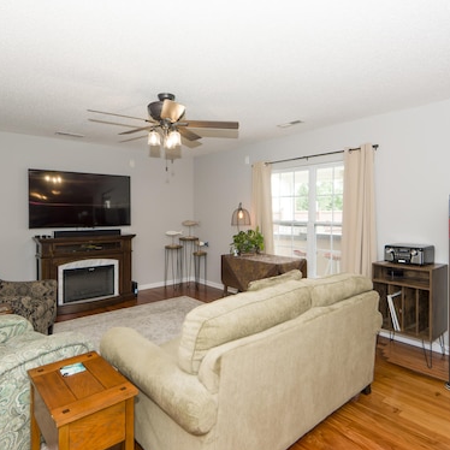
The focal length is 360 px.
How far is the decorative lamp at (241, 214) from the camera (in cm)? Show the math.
Edge pixels: (241, 202), (241, 226)
Physical span ≈ 36.9 cm
Span in the image = 226 - 202 = 24 px
Distance = focal length * physical span / span in the image = 360 * 36.9 / 24 = 553.5 cm
